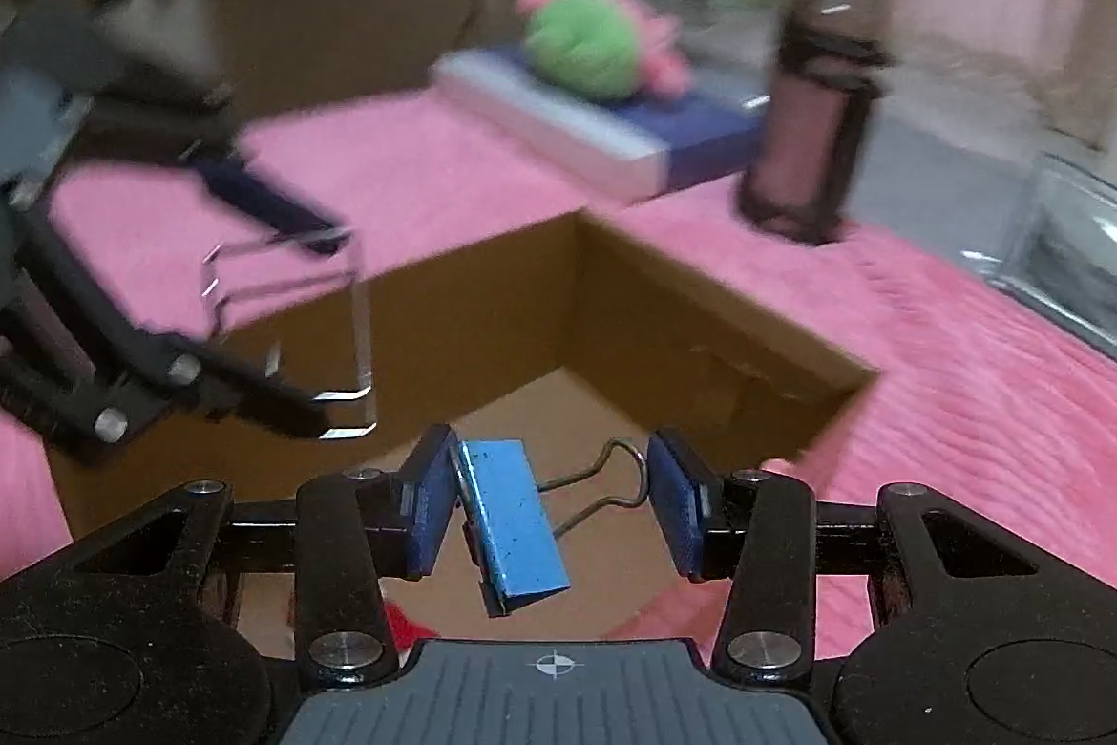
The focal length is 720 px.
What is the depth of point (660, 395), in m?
0.423
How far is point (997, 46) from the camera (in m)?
1.695
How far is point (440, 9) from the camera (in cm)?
173.3
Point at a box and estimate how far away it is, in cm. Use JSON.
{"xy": [652, 301], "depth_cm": 40.6}
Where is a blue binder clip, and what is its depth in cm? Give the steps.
Position in the image: (514, 530)
Edges: (468, 533), (544, 508)
Size in pixels = √((544 − 468)² + (533 − 508)²) = 80 px
Actual size ≈ 1.5 cm
Distance from the camera = focal length × actual size / size in pixels = 720 × 1.5 / 80 = 13.5 cm
